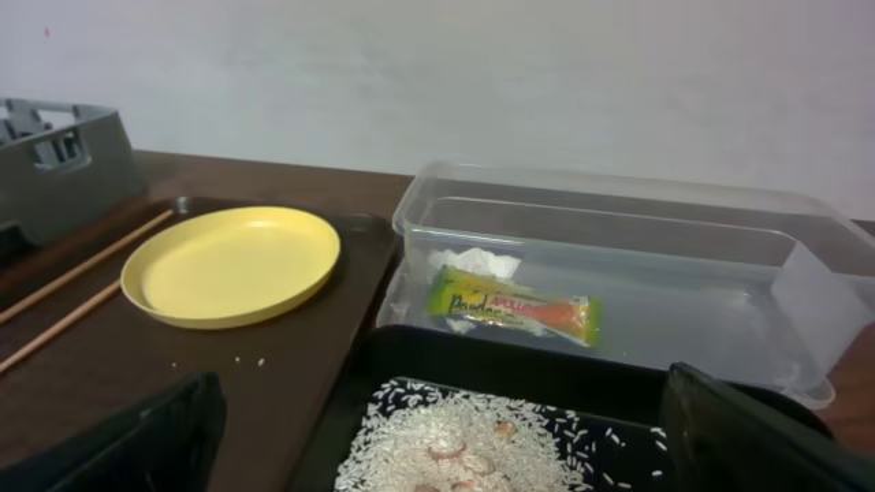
Prompt: Looking at the image, how far left or right of the fingertips is the black tray at (609, 390)? Tell me briefly.
Response: Just about 0.109 meters to the right.

Prompt: Along the gripper's forward direction, how far do the fingertips have left to the yellow plate at (238, 264)? Tell me briefly.
Response: Close to 0.301 meters.

Prompt: Looking at the image, is the yellow plate at (238, 264) situated on the gripper's left or right? Tell me briefly.
Response: Easy: left.

Prompt: How far forward, along the gripper's axis, is the black tray at (609, 390) from the tips of the jaws? Tell me briefly.
Response: 0.142 meters in the pointing direction.

